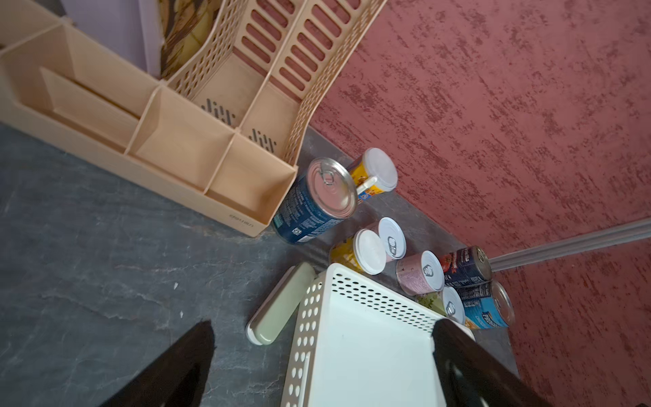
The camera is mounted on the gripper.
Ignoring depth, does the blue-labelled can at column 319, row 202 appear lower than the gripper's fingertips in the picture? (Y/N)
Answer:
N
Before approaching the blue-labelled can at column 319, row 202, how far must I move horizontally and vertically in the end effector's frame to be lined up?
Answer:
left by 0.004 m, down by 0.039 m
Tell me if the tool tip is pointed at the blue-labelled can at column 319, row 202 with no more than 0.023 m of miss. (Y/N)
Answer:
N
